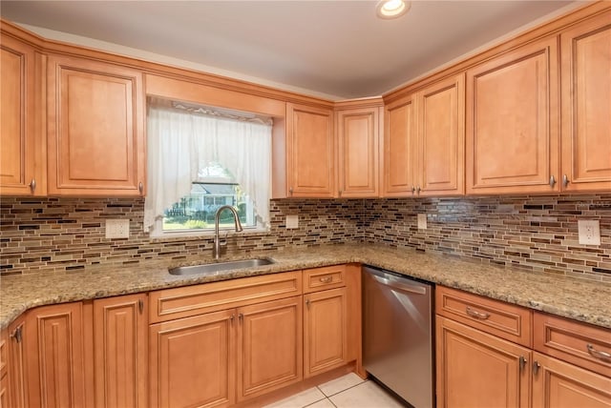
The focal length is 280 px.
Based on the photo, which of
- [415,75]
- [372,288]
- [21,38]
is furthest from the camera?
[415,75]

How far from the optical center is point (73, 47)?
4.87ft

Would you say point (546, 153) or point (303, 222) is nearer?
point (546, 153)

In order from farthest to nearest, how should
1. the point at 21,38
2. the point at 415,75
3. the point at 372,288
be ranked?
the point at 415,75
the point at 372,288
the point at 21,38

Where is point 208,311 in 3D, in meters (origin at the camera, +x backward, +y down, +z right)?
(-1.58, 0.60, -0.55)

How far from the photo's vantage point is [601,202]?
4.67ft

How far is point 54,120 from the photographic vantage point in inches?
57.5

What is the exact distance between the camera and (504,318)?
1.26 m

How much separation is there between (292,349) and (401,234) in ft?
4.34

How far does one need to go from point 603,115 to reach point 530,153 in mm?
284

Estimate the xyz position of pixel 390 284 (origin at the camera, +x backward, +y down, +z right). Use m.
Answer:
(-1.77, 0.51, 0.54)

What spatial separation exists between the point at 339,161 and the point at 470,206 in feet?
3.37

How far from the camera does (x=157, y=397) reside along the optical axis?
147 centimetres

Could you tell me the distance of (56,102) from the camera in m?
1.46

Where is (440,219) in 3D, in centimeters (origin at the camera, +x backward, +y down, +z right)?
(-217, 12, 105)

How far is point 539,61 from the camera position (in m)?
1.37

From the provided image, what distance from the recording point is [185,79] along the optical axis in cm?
179

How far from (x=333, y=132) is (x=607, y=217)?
5.67 feet

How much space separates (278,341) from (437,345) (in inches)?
37.1

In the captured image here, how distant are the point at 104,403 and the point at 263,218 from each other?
1458 mm

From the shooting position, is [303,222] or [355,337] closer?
[355,337]

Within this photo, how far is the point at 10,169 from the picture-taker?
1.31 meters

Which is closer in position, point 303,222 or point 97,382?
point 97,382
